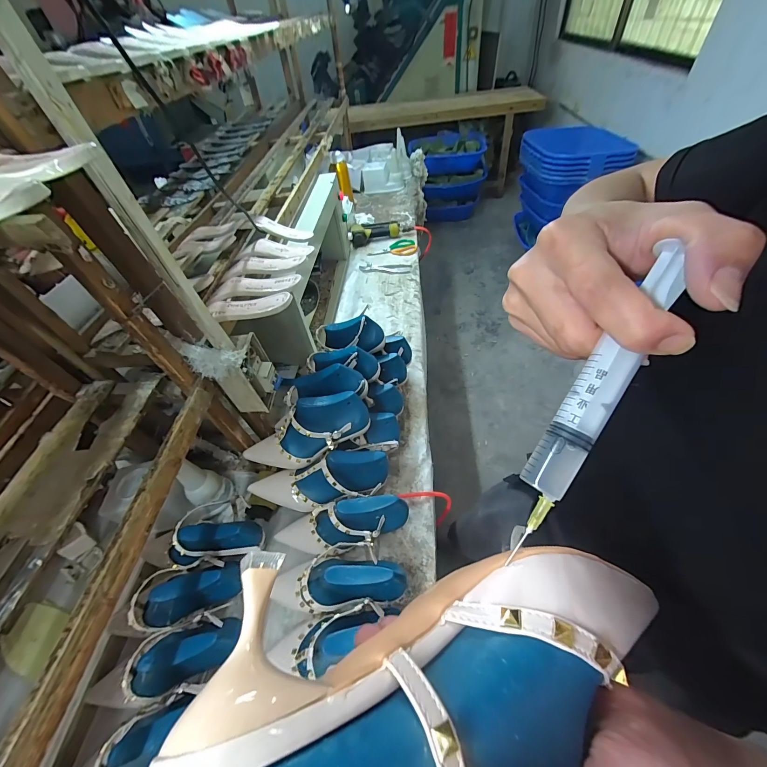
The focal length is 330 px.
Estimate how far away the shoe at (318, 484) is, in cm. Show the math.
Edge pixels: (253, 494), (387, 455)
True size parallel to the image plane ≈ 26.4 cm
Size in the image = √((387 − 253)² + (494 − 455)²) = 140 px
Distance = focal length × true size ÷ size in the image = 330 × 26.4 ÷ 140 = 62.2 cm
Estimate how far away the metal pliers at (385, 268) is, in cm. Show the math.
Edge pixels: (358, 268), (412, 269)
True size parallel to the image plane ≈ 20.4 cm
Size in the image = √((412 − 358)² + (269 − 268)²) = 54 px
Distance = focal length × true size ÷ size in the image = 330 × 20.4 ÷ 54 = 124.7 cm
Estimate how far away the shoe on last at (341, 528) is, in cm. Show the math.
Edge pixels: (275, 534), (409, 515)
True size parallel to the image plane ≈ 24.4 cm
Size in the image = √((409 − 275)² + (534 − 515)²) = 135 px
Distance = focal length × true size ÷ size in the image = 330 × 24.4 ÷ 135 = 59.6 cm
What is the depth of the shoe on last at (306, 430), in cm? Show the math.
Edge pixels: (249, 461), (362, 400)
True size parallel to the image plane ≈ 24.4 cm
Size in the image = √((362 − 249)² + (461 − 400)²) = 128 px
Distance = focal length × true size ÷ size in the image = 330 × 24.4 ÷ 128 = 62.9 cm
